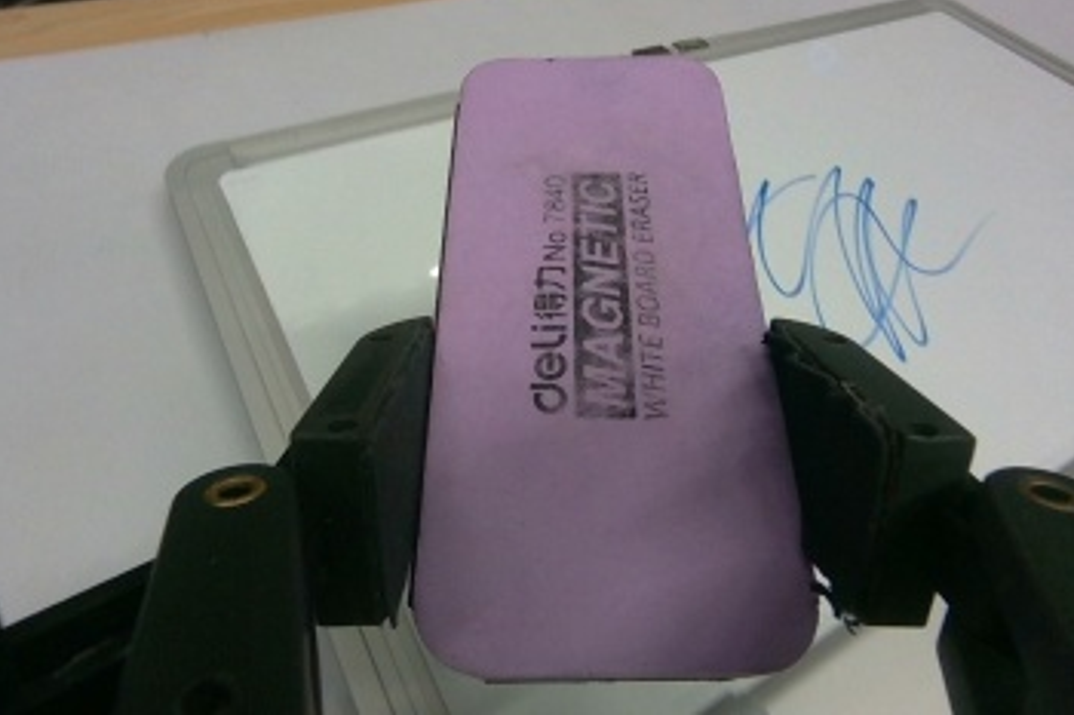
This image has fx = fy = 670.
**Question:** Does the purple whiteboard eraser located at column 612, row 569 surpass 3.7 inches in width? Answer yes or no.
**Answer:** no

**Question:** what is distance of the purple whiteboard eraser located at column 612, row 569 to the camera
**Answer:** Around 8.0 centimeters.

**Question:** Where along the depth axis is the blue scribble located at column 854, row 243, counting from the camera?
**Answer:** I'd say 25.8 centimeters.

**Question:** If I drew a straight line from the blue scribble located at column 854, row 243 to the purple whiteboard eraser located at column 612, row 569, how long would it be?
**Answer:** Roughly 22.1 centimeters.

